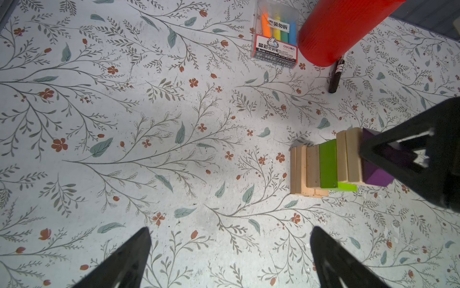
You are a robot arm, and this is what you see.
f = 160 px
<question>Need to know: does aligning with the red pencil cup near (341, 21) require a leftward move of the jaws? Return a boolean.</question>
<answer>false</answer>
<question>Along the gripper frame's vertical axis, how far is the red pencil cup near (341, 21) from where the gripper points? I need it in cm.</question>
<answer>up 14 centimeters</answer>
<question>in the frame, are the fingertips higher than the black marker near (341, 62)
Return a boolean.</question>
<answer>false</answer>
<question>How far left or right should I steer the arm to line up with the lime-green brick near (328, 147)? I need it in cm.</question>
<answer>right 14 centimeters</answer>
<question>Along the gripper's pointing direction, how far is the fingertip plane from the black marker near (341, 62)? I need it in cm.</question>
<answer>33 centimeters</answer>
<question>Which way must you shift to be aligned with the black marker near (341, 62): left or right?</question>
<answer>right</answer>
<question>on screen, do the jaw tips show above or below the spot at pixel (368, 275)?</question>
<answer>above</answer>
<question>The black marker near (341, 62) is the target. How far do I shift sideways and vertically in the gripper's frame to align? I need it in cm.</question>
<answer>right 25 centimeters and up 8 centimeters</answer>
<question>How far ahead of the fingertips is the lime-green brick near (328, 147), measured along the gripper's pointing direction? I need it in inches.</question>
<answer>5 inches</answer>
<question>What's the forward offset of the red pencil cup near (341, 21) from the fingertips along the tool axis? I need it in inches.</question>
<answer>11 inches</answer>
